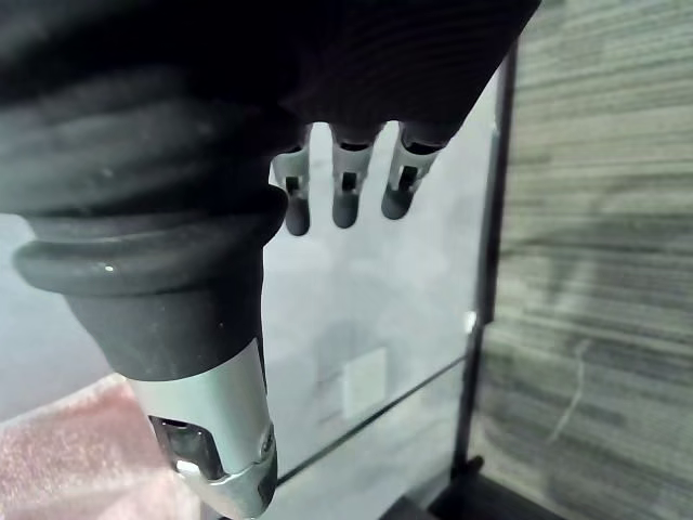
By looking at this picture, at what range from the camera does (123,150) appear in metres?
0.039

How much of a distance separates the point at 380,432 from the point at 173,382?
0.464m

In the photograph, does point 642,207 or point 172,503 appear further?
point 642,207

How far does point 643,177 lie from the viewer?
0.514 meters

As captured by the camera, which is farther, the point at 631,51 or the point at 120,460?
the point at 631,51

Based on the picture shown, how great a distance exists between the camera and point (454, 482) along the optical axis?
24.99 inches

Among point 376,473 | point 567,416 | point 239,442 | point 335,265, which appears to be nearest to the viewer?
point 239,442

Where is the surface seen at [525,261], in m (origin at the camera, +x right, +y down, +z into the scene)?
(0.365, -0.022, 0.638)

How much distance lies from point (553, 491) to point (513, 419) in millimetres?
155

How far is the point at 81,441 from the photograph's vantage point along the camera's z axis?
0.228 metres

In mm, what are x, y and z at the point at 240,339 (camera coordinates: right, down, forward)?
(-20, 14, 66)

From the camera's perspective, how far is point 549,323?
0.639 metres

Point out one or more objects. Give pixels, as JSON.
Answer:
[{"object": "wall plate", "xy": [363, 381]}]

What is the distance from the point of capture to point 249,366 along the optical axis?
0.071m

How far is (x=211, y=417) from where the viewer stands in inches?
2.69

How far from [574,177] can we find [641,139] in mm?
102

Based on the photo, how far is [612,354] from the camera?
0.595 metres

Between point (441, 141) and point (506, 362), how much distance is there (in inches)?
27.11
